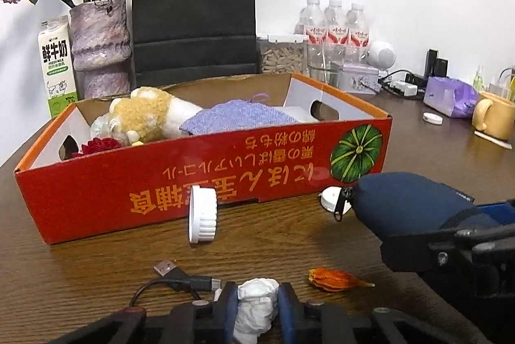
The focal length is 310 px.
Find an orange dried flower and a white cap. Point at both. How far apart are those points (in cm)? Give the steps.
Orange dried flower: at (333, 280), depth ≈ 18.5 cm
White cap: at (202, 216), depth ≈ 20.4 cm
Difference across the image ≈ 9.4 cm
Depth difference = 20.4 − 18.5 = 1.9 cm
Straight-line distance = √(difference across the image² + depth difference²) = √(9.4² + 1.9²) = 9.6 cm
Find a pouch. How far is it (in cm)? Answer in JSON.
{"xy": [405, 202], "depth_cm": 15.3}
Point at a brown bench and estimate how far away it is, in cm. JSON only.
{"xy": [57, 280], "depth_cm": 19.0}
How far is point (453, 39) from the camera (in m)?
0.721
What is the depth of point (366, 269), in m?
0.205
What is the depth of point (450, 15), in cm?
67.2
